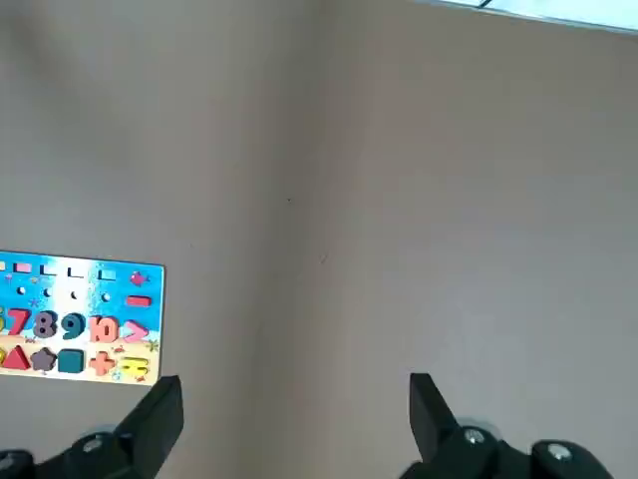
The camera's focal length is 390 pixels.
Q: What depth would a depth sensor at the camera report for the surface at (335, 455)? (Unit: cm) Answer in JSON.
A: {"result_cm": 58.1}
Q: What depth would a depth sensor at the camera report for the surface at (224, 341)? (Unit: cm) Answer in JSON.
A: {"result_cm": 56.7}
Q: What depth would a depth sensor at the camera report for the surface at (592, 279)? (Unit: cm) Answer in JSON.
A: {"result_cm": 57.4}
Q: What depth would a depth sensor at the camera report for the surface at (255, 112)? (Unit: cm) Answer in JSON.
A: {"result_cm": 54.9}
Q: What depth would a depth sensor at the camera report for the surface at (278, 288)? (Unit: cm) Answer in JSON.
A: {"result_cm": 56.4}
